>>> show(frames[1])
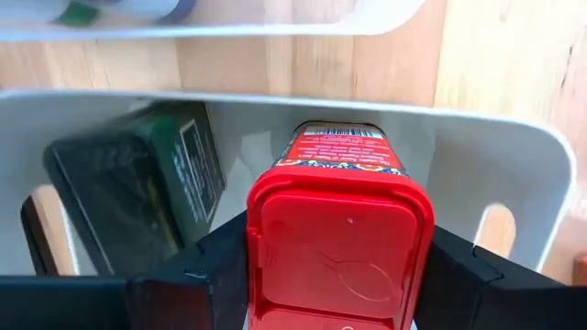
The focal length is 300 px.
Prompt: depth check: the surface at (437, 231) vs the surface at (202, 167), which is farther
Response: the surface at (202, 167)

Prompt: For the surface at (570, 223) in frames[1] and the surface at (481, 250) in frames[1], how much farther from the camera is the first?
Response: 12.9 centimeters

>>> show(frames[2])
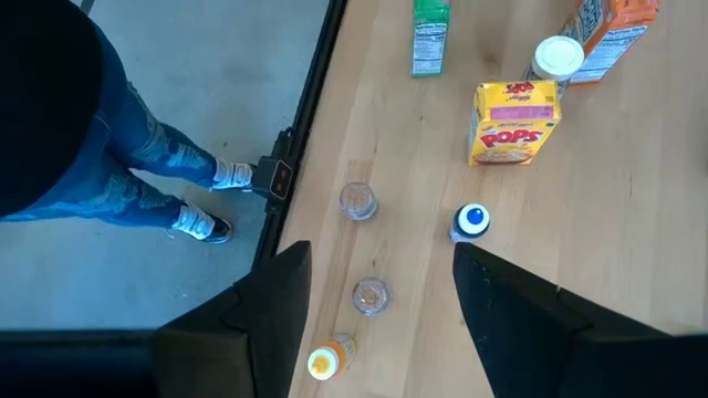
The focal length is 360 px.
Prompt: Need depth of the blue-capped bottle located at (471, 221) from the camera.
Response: 33.6 centimeters

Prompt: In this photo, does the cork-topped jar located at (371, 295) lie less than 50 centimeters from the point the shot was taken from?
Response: yes

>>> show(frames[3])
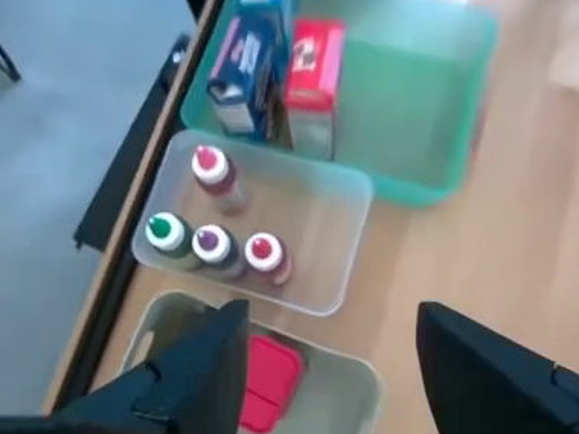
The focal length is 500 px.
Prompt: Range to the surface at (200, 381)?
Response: 6.8 centimeters

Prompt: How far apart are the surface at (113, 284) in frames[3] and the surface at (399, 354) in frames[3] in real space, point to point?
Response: 27.4 centimeters

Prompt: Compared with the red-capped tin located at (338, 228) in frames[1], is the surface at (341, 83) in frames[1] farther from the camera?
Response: yes

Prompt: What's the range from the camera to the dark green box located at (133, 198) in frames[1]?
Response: 9.0 centimeters

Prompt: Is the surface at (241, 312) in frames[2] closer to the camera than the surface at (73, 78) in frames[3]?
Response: yes

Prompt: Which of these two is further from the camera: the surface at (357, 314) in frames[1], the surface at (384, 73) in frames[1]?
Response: the surface at (384, 73) in frames[1]

